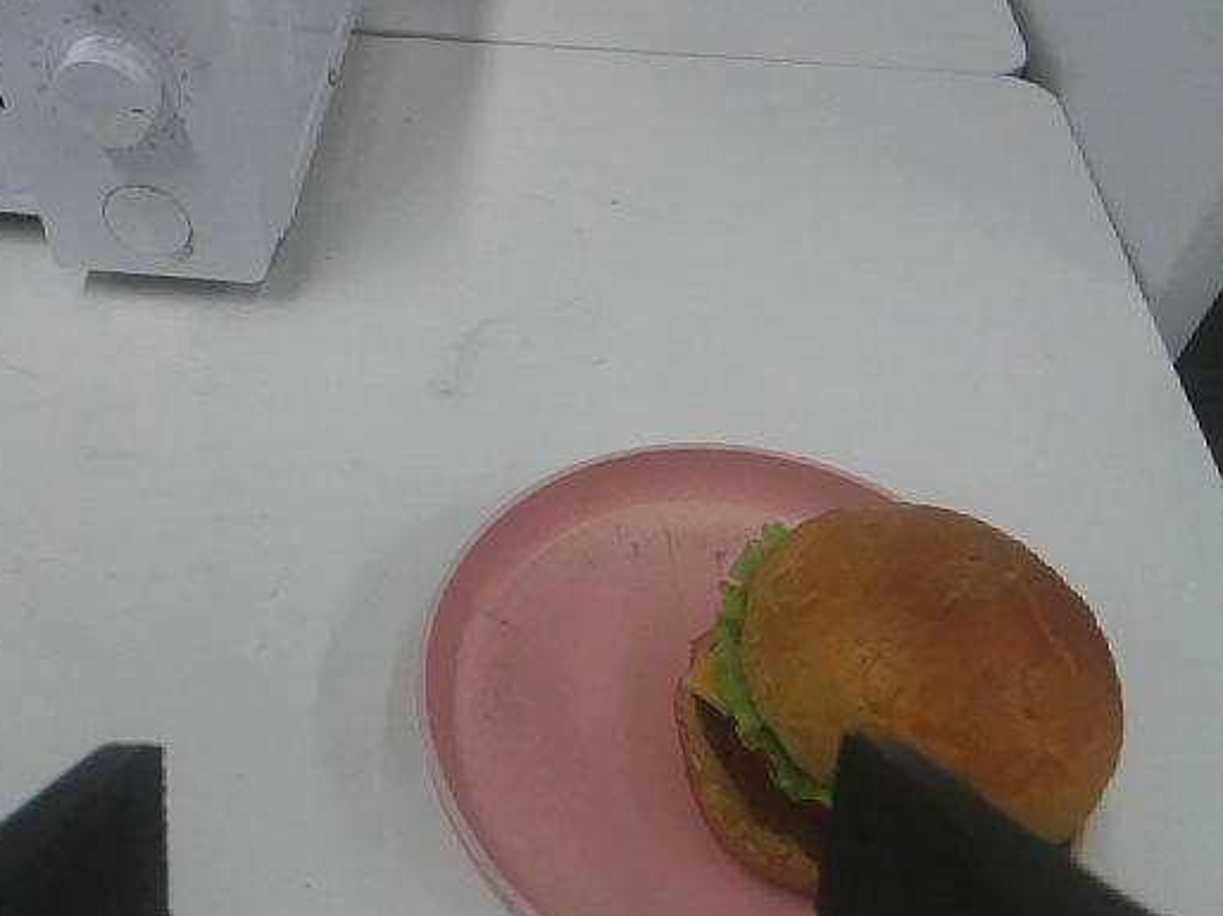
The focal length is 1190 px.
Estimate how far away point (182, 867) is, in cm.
36.8
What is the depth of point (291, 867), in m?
0.369
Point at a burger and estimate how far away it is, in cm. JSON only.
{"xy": [902, 686], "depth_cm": 30.5}
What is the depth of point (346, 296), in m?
0.538
